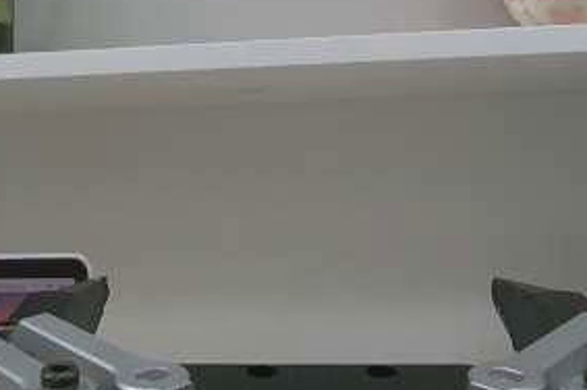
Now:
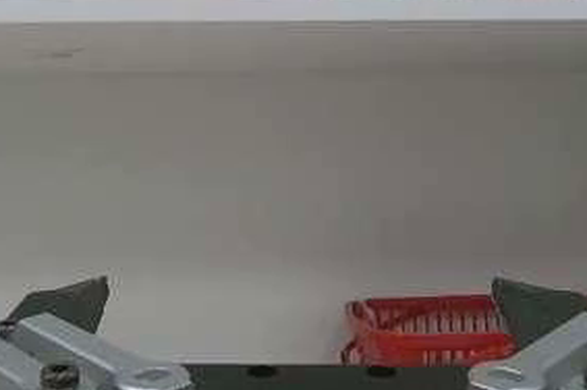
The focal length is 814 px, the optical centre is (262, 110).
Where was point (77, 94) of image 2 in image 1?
[262, 124]
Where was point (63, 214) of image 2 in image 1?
[252, 242]
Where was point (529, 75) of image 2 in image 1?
out of view
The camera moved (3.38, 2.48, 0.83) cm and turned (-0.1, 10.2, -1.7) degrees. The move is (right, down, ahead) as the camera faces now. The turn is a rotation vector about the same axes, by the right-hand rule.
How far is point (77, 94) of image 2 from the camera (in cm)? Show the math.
Match in image 1: (262, 124)
Lens distortion: small
Corrected for the turn = (262, 124) rotated by (0.1, -10.2, 1.7) degrees = (115, 121)
Shift in x = 115 - 77 = 38 px
Pixels from centre = 115 - 262 = -147 px
Depth = (focal length × move right - pixels from centre × move ahead) / shift = (814 × 3.38 - (-147) × 0.83) / 38 = (2751.32 - (-122.01)) / 38 = 2873.33 / 38 = 75.6 cm
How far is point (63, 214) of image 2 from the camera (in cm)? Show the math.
Match in image 1: (252, 242)
Lens distortion: small
Corrected for the turn = (252, 242) rotated by (0.1, -10.2, 1.7) degrees = (101, 240)
Shift in x = 101 - 63 = 38 px
Pixels from centre = 101 - 262 = -161 px
Depth = (focal length × move right - pixels from centre × move ahead) / shift = (814 × 3.38 - (-161) × 0.83) / 38 = (2751.32 - (-133.63)) / 38 = 2884.95 / 38 = 75.9 cm
